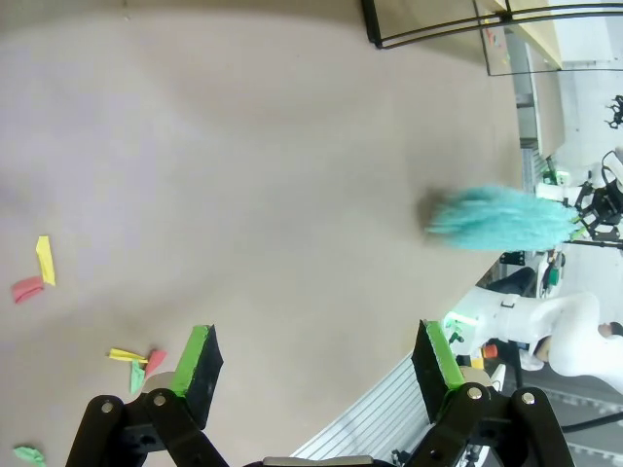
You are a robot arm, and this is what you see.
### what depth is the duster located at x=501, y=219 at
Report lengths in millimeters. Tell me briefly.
Seen from the camera, the duster located at x=501, y=219 lies at a depth of 444mm.

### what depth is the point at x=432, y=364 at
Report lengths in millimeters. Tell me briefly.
Seen from the camera, the point at x=432, y=364 lies at a depth of 114mm.

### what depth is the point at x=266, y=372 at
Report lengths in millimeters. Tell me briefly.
Seen from the camera, the point at x=266, y=372 lies at a depth of 297mm.

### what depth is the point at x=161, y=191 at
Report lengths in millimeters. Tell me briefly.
Seen from the camera, the point at x=161, y=191 lies at a depth of 220mm.

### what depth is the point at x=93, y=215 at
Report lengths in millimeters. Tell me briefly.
Seen from the camera, the point at x=93, y=215 lies at a depth of 191mm.

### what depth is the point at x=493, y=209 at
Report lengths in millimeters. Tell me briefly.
Seen from the camera, the point at x=493, y=209 lies at a depth of 440mm.

